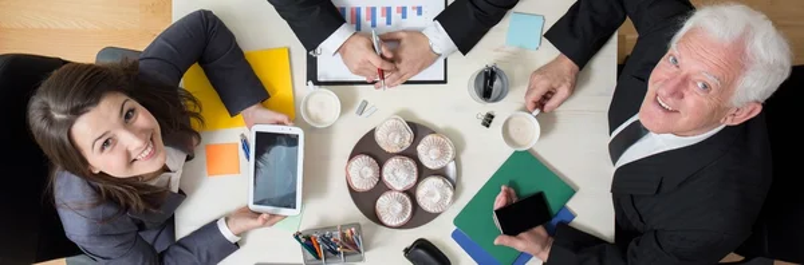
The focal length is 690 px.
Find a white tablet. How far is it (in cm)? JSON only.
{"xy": [275, 169], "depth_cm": 151.2}
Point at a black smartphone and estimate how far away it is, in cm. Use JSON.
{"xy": [523, 214], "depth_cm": 151.6}
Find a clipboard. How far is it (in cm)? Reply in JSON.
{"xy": [358, 82], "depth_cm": 156.0}
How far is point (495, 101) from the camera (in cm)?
153.4
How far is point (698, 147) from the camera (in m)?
1.425
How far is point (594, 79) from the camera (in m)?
1.553
